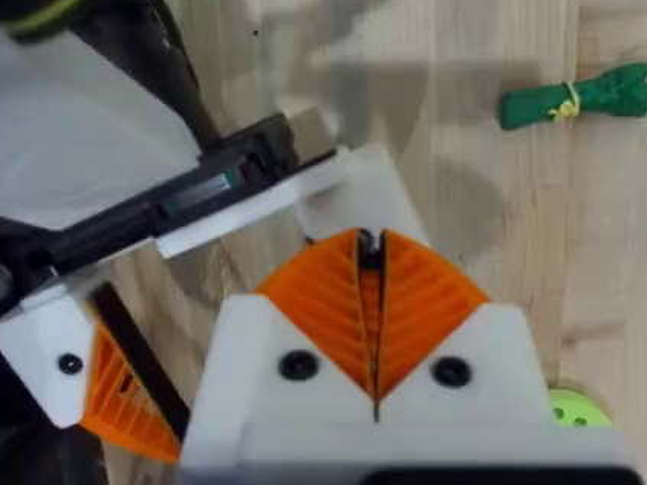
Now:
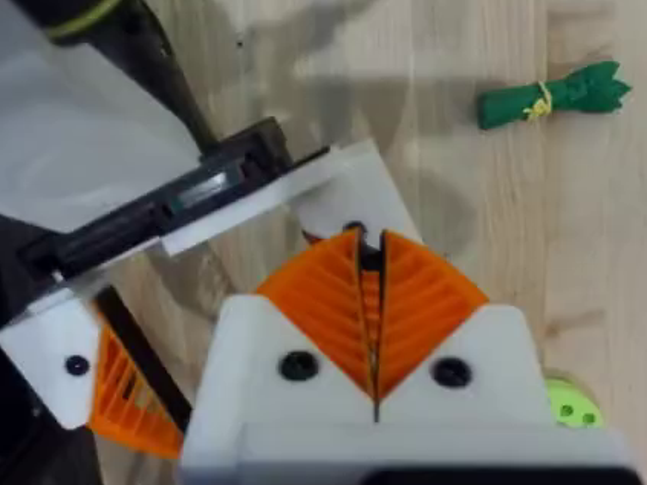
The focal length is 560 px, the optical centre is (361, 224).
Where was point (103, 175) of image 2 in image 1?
[94, 176]
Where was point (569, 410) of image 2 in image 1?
[582, 422]
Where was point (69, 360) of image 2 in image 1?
[62, 358]
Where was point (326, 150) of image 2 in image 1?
[333, 153]
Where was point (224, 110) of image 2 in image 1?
[236, 100]
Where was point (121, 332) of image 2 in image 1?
[116, 331]
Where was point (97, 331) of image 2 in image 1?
[91, 329]
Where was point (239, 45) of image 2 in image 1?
[255, 33]
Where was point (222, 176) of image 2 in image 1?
[221, 177]
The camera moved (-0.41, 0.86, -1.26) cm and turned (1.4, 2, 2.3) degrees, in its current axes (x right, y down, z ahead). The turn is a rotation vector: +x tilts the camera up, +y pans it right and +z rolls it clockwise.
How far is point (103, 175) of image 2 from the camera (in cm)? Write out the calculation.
Same point in image 1: (94, 176)
Lens distortion: small
Corrected for the turn = (94, 176) rotated by (-1.4, -2, -2.3) degrees = (69, 200)
Disparity in x = 69 − 103 = -34 px
Pixels from centre = 69 − 361 = -292 px
Depth = (focal length × move right − pixels from centre × move ahead) ÷ disparity = (560 × (-0.41) − (-292) × (-1.26)) ÷ (-34) = (-229.6 − 367.92) ÷ (-34) = -597.52 ÷ (-34) = 17.6 cm
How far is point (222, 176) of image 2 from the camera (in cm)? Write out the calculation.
Same point in image 1: (221, 177)
Lens distortion: small
Corrected for the turn = (221, 177) rotated by (-1.4, -2, -2.3) degrees = (199, 196)
Disparity in x = 199 − 222 = -23 px
Pixels from centre = 199 − 361 = -162 px
Depth = (focal length × move right − pixels from centre × move ahead) ÷ disparity = (560 × (-0.41) − (-162) × (-1.26)) ÷ (-23) = (-229.6 − 204.12) ÷ (-23) = -433.72 ÷ (-23) = 18.9 cm
